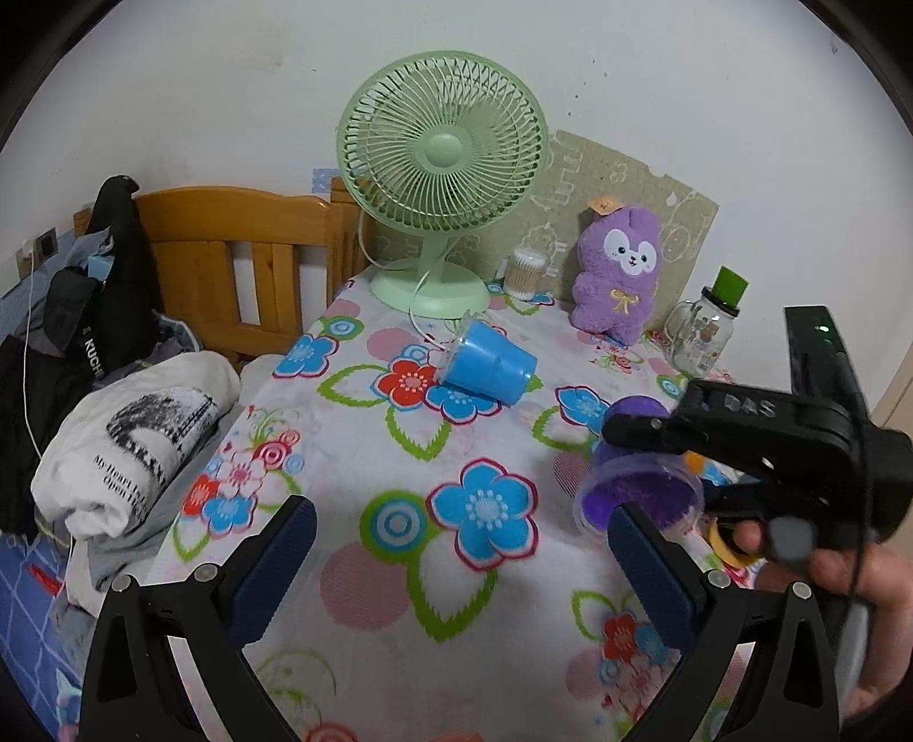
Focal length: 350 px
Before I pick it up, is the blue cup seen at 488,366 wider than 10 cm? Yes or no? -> no
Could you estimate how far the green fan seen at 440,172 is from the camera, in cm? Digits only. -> 28.8
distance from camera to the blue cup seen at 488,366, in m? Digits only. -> 0.308
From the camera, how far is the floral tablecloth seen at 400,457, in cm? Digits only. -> 27.2
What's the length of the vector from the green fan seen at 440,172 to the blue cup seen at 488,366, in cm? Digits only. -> 19.6
